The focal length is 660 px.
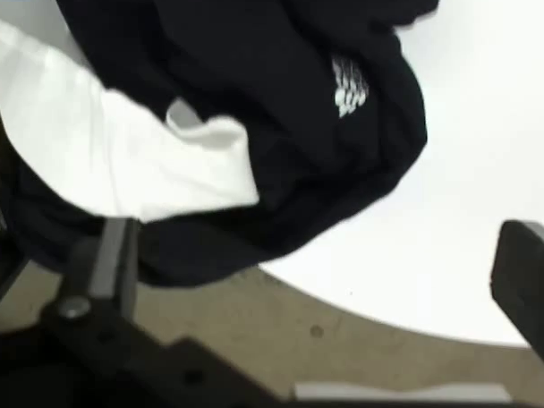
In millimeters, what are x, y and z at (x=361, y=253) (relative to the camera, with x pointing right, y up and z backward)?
(92, -52, -715)

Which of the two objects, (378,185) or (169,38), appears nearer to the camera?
(169,38)

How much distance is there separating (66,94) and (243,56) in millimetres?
104

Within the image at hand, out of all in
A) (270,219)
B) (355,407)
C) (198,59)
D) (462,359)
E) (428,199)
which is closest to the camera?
(355,407)

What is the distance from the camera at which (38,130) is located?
362 millimetres

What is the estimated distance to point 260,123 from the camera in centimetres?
33.4

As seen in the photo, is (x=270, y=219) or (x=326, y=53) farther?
(x=270, y=219)

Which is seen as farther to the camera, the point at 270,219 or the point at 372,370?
the point at 372,370

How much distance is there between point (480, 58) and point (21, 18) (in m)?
0.397

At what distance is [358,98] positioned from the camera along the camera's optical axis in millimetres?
360

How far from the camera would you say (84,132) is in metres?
0.351

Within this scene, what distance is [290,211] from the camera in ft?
1.260

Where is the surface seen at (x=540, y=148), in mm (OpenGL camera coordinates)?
(242, 52, -633)

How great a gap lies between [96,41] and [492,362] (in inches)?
69.95

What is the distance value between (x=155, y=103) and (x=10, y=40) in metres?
0.104

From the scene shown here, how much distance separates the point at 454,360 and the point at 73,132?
173.1cm

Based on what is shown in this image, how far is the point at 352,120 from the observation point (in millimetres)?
366

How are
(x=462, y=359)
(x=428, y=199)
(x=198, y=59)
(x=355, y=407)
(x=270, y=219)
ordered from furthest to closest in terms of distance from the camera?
(x=462, y=359)
(x=428, y=199)
(x=270, y=219)
(x=198, y=59)
(x=355, y=407)

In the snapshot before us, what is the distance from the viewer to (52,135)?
35.9 cm

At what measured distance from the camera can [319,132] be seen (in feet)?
1.146

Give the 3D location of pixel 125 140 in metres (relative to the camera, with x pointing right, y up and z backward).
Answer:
(-0.076, 0.033, -0.335)

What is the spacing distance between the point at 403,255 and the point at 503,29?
24.9cm

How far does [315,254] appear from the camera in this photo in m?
0.717
